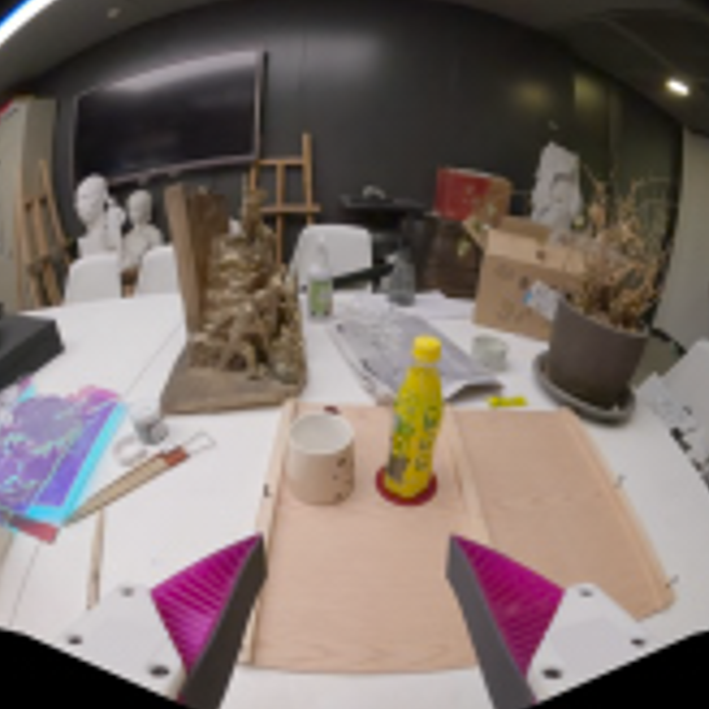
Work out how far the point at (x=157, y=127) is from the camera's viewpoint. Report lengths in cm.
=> 198.2 centimeters from the camera.
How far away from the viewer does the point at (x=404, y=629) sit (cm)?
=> Roughly 32.2 centimeters from the viewpoint.
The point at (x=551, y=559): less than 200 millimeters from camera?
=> No.
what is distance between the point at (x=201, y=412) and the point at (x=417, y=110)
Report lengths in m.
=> The distance is about 2.484 meters.
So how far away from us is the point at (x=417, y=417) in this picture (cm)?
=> Close to 42.1 centimeters.
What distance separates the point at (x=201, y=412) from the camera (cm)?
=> The point at (x=201, y=412) sits about 63.9 centimeters away.
